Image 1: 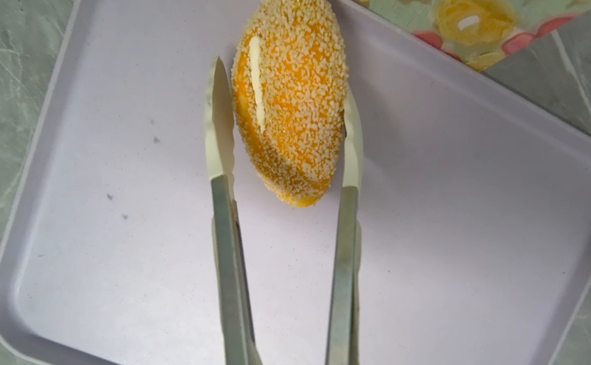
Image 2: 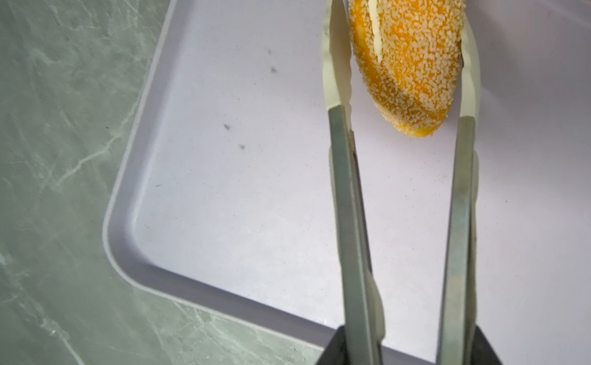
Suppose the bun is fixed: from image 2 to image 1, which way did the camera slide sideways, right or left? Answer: right
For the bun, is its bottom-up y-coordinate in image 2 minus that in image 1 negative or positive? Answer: positive
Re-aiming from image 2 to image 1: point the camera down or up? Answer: up
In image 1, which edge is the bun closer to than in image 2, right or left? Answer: left
